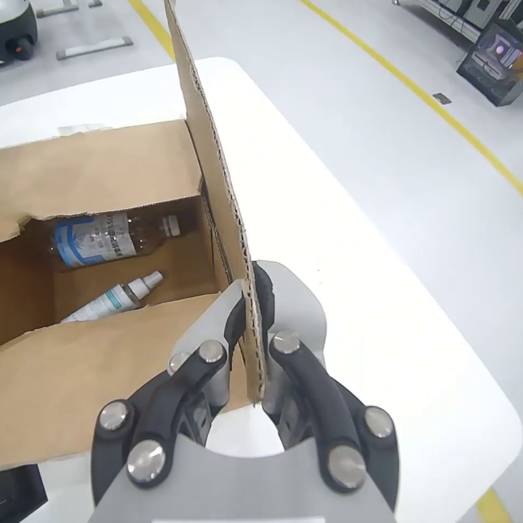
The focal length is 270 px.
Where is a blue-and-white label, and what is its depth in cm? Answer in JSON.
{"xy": [100, 238], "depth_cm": 33.3}
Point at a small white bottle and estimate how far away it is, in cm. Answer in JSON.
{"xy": [120, 298], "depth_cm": 33.4}
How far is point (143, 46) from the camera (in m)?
1.645
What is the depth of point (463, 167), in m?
1.525
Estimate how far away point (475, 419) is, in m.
0.355
